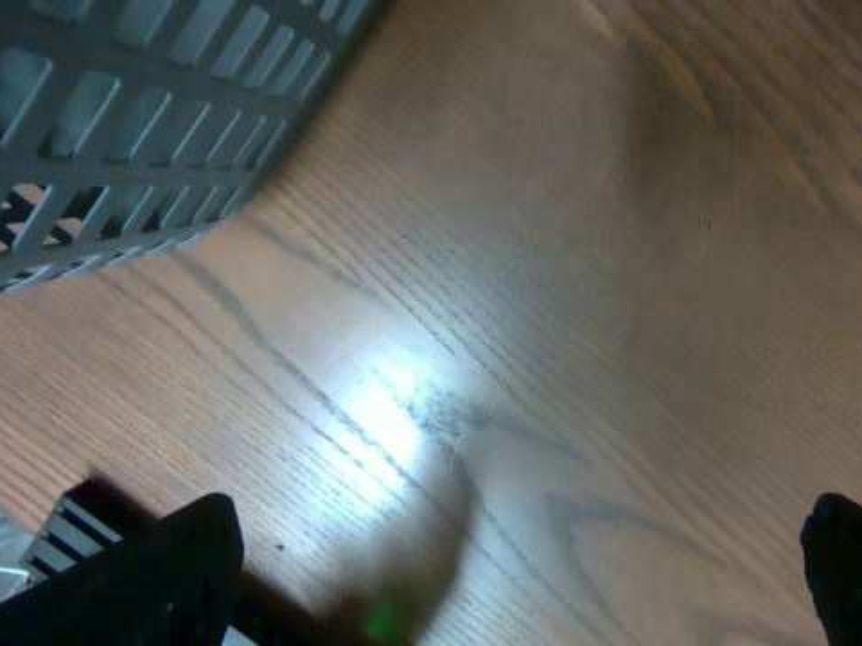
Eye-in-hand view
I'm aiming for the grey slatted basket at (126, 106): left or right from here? left
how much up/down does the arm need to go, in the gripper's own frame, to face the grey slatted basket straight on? 5.5 centimeters up
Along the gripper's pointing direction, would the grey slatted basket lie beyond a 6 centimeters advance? yes
